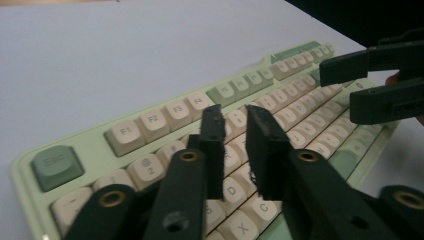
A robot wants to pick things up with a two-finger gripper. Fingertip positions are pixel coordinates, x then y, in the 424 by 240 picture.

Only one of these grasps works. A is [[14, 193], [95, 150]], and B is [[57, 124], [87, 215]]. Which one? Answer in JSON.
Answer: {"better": "A", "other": "blocked"}

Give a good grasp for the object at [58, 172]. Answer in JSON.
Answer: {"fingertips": [[10, 192], [96, 149]]}

